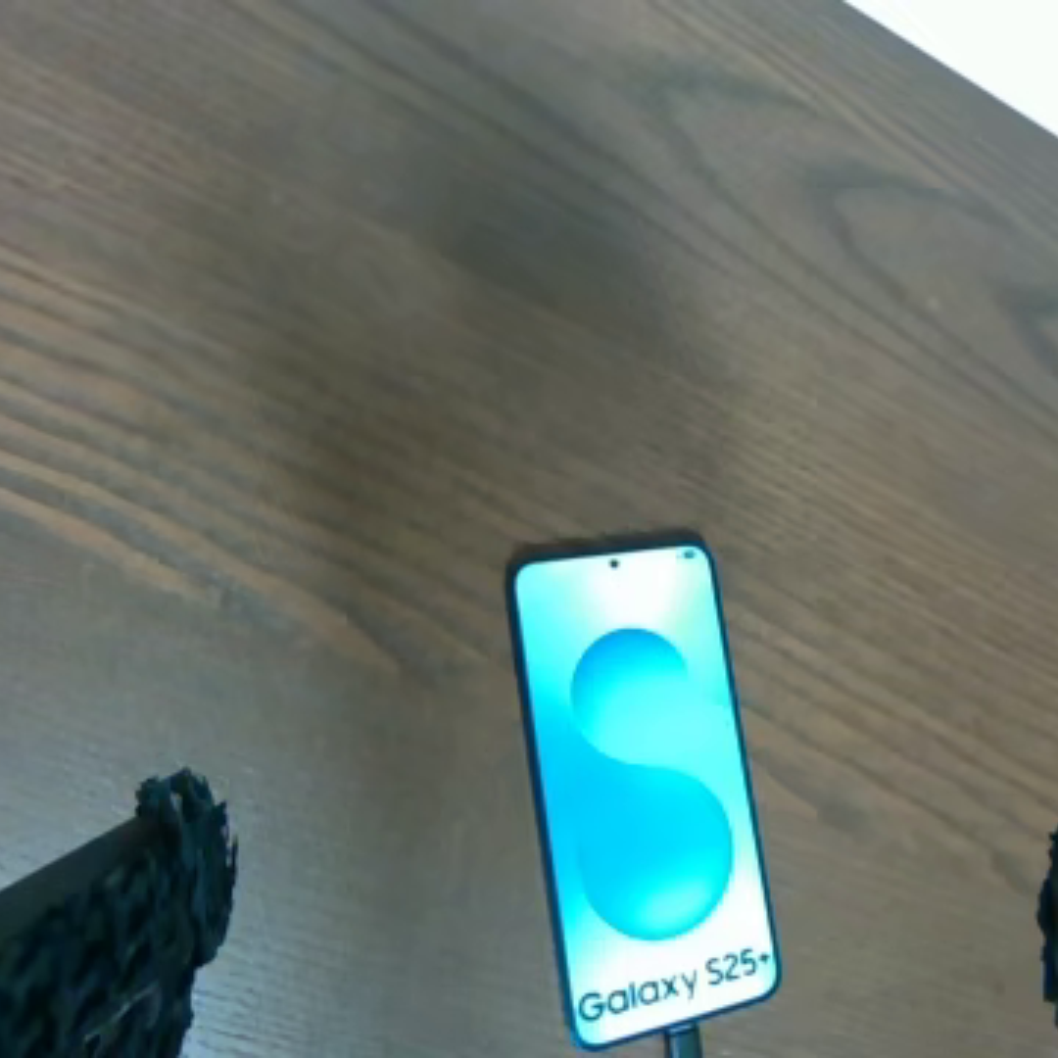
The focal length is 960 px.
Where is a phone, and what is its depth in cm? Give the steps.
Location: (665, 936)
Edges: (536, 801), (745, 769)
Span in the image = sqrt((745 - 536)^2 + (801 - 769)^2) = 211 px
Actual span ≈ 7.4 cm
Depth = focal length * actual span / span in the image = 960 * 7.4 / 211 = 33.7 cm
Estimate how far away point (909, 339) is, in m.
0.410
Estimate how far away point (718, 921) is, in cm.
31.8
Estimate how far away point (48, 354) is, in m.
0.288
